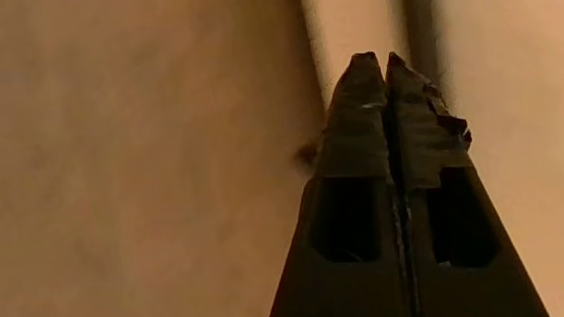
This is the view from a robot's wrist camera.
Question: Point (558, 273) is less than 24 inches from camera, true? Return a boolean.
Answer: true

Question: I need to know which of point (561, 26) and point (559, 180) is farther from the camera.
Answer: point (559, 180)

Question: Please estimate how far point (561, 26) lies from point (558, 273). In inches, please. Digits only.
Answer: 5.5

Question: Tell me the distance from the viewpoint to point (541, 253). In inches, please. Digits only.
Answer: 12.2

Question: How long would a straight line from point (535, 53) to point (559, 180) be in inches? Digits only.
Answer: 2.5

